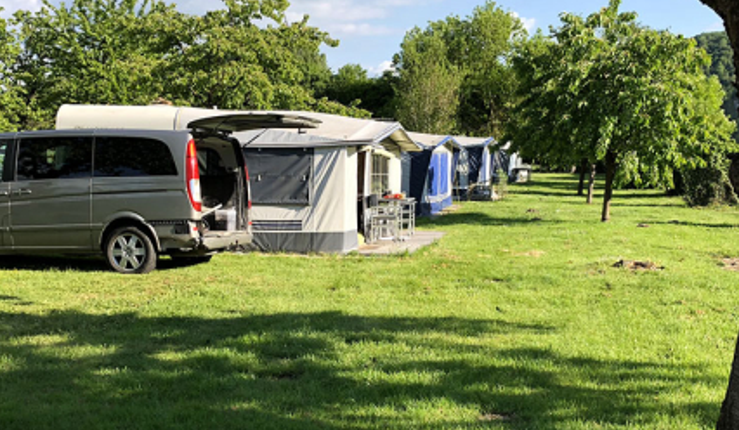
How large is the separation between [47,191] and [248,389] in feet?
21.4

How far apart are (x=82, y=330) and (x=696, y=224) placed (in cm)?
1759

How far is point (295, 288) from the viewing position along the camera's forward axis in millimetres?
9143

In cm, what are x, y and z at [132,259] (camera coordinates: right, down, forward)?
(-340, 63, 1020)

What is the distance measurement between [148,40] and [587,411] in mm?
29089

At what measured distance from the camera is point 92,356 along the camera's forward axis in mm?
5841

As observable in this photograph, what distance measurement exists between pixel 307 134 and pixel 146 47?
60.8ft

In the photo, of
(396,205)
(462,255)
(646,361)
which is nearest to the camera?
(646,361)

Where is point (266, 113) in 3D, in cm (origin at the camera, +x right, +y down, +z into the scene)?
(-165, -163, 1123)

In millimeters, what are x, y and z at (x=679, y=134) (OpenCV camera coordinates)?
(7961, -2086, 18086)

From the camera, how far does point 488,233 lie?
1696 cm

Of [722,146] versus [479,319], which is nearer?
[479,319]

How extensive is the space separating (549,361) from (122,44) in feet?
99.2

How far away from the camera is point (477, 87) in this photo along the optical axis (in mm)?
54538

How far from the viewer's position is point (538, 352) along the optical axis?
6.07 meters

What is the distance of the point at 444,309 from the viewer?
7901 millimetres

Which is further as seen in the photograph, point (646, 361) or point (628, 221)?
point (628, 221)

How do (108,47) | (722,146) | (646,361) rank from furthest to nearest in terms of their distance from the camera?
1. (108,47)
2. (722,146)
3. (646,361)

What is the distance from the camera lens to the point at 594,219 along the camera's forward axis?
20632mm

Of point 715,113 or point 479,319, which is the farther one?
point 715,113

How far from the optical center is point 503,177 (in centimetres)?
3426

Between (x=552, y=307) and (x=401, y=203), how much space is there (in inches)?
306

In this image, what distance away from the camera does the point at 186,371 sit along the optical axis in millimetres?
5393
